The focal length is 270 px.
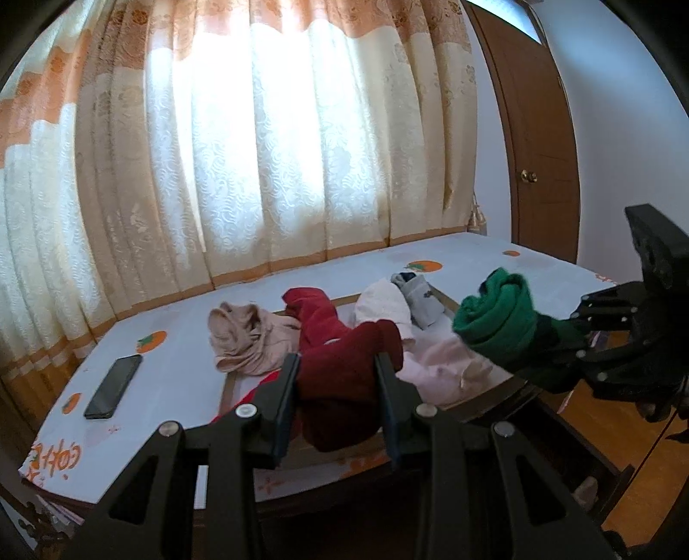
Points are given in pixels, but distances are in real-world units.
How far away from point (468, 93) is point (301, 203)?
2.005 ft

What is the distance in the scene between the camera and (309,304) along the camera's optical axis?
12.55 inches

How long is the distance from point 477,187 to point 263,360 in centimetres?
87.1

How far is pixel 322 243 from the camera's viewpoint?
65.8 cm

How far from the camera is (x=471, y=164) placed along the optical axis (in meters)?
0.646

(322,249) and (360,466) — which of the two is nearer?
(360,466)

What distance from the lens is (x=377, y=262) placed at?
60.4 cm

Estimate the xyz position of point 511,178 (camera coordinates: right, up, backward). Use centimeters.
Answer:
(68.9, 45.9, -80.2)

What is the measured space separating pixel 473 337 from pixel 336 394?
10.1 cm

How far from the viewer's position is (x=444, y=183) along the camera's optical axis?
0.656 meters

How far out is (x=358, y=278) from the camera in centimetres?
53.8

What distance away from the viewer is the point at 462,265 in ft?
1.679

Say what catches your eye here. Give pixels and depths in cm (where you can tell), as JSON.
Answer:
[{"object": "black phone", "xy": [113, 386]}, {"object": "rolled dark red underwear", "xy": [348, 387], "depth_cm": 9.7}, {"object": "brown door", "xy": [537, 150], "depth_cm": 78.5}, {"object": "white-covered table", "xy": [181, 387], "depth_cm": 28.6}, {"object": "green roll", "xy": [495, 318], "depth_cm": 13.8}, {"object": "shallow cardboard tray", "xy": [448, 299], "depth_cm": 34.5}]

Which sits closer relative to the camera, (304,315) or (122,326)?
(304,315)

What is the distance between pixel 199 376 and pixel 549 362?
377 millimetres

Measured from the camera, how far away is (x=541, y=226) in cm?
91.7

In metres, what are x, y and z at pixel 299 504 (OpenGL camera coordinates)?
(-0.030, -0.162, -0.155)

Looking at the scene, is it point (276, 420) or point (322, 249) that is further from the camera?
point (322, 249)
